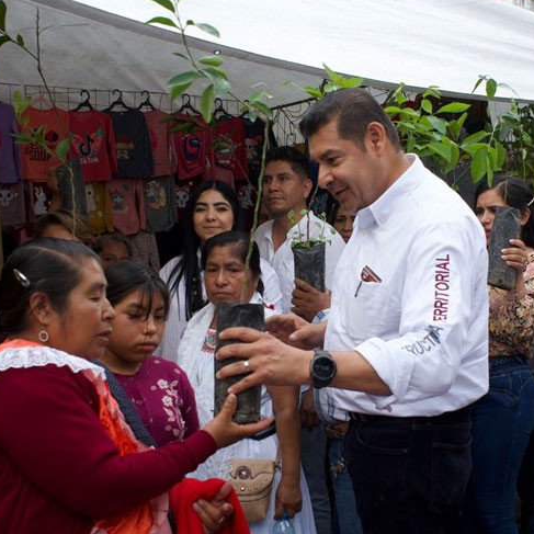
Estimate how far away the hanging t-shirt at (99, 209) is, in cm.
600.8
